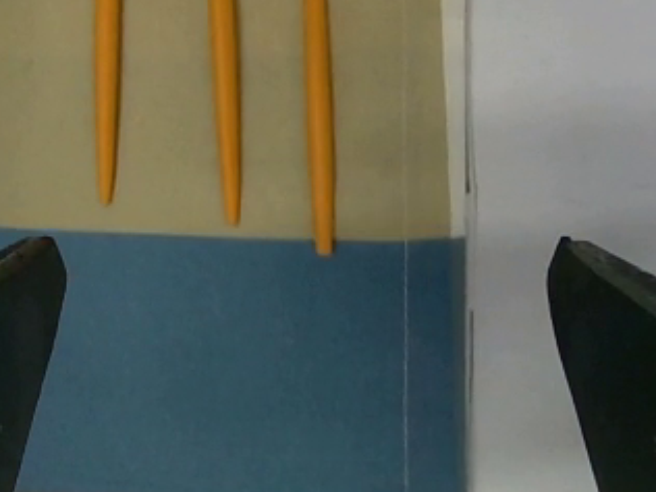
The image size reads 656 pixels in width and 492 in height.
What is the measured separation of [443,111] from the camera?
10.61 inches

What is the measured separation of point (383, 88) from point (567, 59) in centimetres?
6.2

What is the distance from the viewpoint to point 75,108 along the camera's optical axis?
0.280m

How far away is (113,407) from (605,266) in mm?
209

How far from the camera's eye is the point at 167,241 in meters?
0.282

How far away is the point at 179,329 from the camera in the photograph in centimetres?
28.6

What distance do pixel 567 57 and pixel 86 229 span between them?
0.174 m

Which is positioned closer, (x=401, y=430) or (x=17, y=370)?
(x=17, y=370)

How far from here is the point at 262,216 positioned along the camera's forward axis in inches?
10.97

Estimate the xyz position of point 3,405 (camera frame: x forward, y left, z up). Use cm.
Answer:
(12.6, 4.9, -2.4)

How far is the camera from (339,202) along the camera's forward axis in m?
0.276

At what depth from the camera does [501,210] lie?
0.275 m

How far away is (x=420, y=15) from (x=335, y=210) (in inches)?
2.79

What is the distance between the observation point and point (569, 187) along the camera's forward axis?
0.272 meters

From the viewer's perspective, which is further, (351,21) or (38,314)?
(351,21)

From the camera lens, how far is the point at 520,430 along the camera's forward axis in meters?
0.283

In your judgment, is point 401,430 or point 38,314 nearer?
point 38,314

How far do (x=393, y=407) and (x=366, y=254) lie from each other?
2.06 inches

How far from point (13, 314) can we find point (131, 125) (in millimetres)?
160

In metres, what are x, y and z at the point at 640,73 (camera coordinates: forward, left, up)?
(0.266, -0.102, 0.057)

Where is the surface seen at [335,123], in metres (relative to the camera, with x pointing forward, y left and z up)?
(0.273, -0.002, 0.041)
